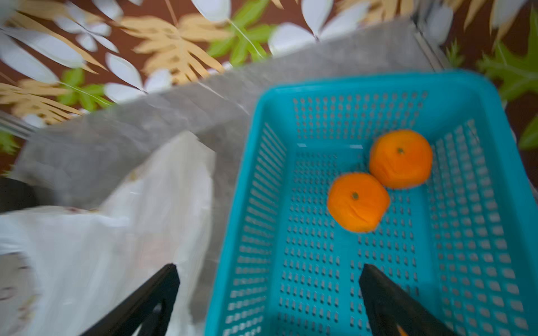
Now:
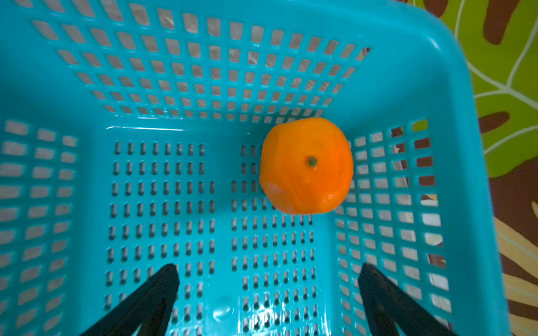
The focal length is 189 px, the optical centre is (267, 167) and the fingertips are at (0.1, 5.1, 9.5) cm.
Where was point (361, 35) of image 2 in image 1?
[420, 86]
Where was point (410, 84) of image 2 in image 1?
[459, 103]
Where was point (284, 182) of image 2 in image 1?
[383, 163]
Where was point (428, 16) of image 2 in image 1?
[458, 71]
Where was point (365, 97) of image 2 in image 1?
[437, 116]
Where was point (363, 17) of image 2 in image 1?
[414, 81]
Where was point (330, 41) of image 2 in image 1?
[403, 92]
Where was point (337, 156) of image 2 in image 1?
[418, 147]
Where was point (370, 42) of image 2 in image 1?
[426, 88]
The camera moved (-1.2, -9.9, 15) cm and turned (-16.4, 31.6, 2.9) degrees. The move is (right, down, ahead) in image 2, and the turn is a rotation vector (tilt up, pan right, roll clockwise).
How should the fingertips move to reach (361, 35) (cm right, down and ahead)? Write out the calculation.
Same point in image 1: (420, 86)
Lens distortion: small
Without the rotation = (420, 86) rotated by (16.4, -31.6, -2.9) degrees = (297, 36)
Disparity in x = 297 − 361 = -64 px
Pixels from centre = 297 − 267 = 30 px
Depth = (focal length × move right − pixels from centre × move ahead) / disparity = (189 × (-1.2) − 30 × 15) / (-64) = (-226.8 − 450) / (-64) = -676.8 / (-64) = 10.6 cm
Right of the camera ≈ 5.3 cm
Down from the camera ≈ -6.9 cm
Offset = (right, down, depth) − fingertips = (5.3, -6.9, 10.6) − (0.1, 5.1, 9.5) = (5.2, -12.0, 1.1) cm
Is that point where the fingertips would close? no
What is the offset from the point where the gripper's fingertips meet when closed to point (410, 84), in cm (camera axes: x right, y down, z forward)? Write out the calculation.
Same point in image 1: (459, 103)
Lens distortion: small
Without the rotation = (459, 103) rotated by (16.4, -31.6, -2.9) degrees = (321, 59)
Disparity in x = 321 − 410 = -89 px
Pixels from centre = 321 − 267 = 54 px
Depth = (focal length × move right − pixels from centre × move ahead) / disparity = (189 × (-1.2) − 54 × 15) / (-89) = (-226.8 − 810) / (-89) = -1036.8 / (-89) = 11.6 cm
Right of the camera ≈ 8.8 cm
Down from the camera ≈ -4.8 cm
Offset = (right, down, depth) − fingertips = (8.8, -4.8, 11.6) − (0.1, 5.1, 9.5) = (8.7, -9.9, 2.1) cm
Is that point where the fingertips would close? no
